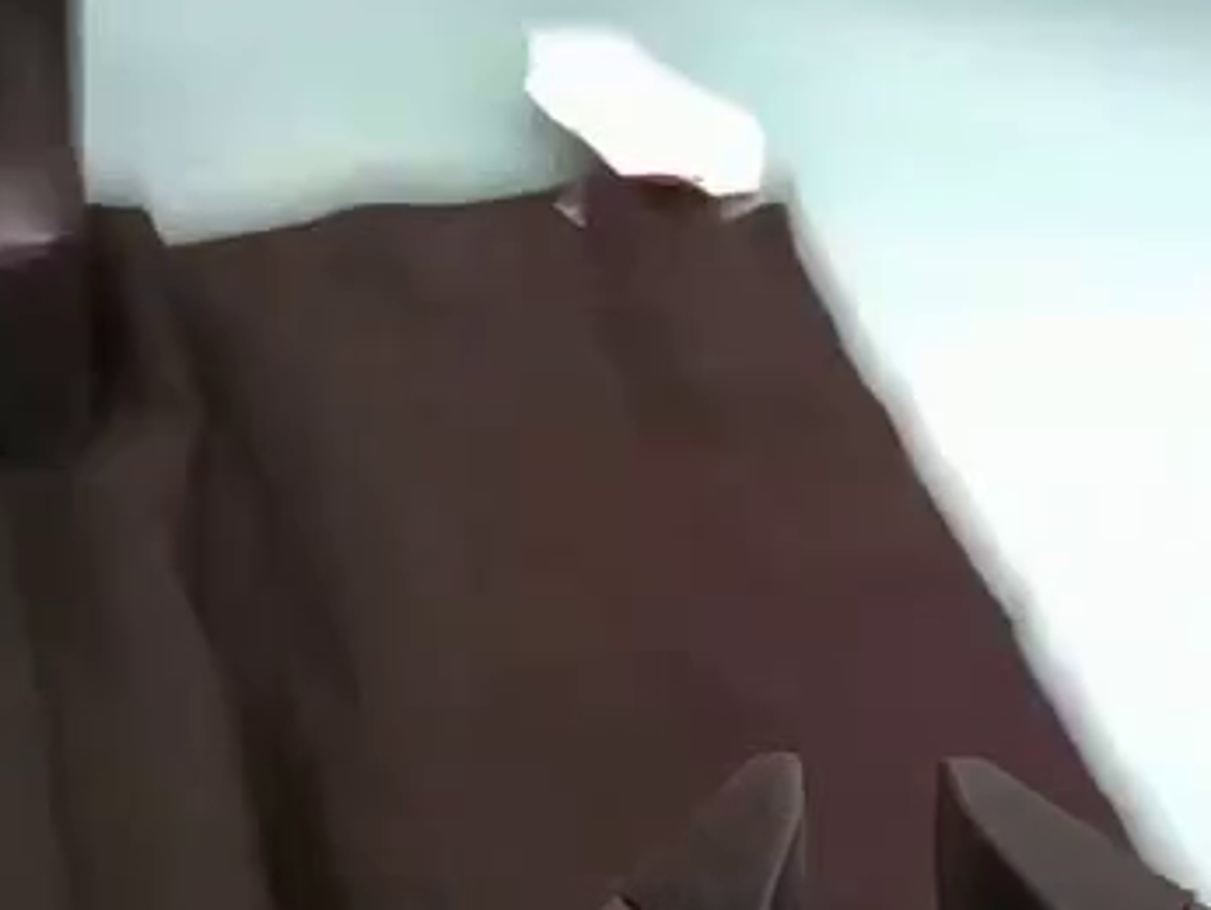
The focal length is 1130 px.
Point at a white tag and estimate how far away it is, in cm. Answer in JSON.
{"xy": [642, 120], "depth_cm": 27.4}
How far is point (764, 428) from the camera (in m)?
0.234
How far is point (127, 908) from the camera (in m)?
0.164
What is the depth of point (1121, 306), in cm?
27.4
